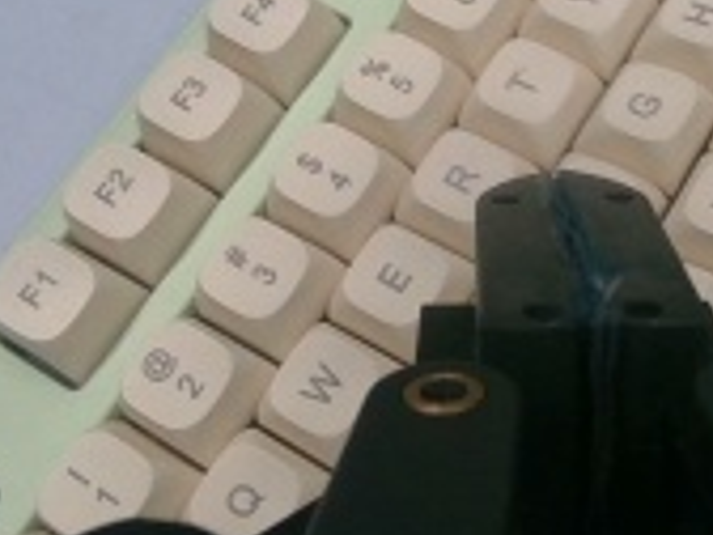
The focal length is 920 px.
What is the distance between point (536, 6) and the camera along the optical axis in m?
0.149

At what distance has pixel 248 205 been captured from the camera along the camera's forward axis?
0.152 metres

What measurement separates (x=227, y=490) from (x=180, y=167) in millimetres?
55

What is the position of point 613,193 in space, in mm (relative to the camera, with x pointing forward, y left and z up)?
(106, -30, 9)

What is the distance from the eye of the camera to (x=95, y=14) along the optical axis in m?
0.230

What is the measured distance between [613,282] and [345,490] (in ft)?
0.117

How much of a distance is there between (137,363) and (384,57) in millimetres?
60

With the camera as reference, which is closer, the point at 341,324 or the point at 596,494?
the point at 596,494

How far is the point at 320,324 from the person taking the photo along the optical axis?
13.8 centimetres

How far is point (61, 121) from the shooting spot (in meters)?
0.218

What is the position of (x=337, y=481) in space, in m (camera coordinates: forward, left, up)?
(0.068, 0.001, -0.016)

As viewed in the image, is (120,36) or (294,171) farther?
(120,36)

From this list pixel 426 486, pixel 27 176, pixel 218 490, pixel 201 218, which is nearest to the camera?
pixel 426 486

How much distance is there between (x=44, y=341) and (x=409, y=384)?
0.082 m

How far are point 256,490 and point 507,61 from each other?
75 millimetres

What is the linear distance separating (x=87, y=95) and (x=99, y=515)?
0.381 ft

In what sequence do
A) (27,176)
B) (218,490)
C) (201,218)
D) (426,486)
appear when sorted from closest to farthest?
(426,486), (218,490), (201,218), (27,176)

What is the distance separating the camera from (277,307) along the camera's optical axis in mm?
138

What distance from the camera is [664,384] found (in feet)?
0.264

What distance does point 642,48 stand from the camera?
0.143 m

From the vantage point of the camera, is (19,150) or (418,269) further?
(19,150)

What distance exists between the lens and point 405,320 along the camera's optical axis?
5.25 inches

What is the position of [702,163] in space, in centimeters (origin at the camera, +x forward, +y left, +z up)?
(13.2, -5.2, 1.6)
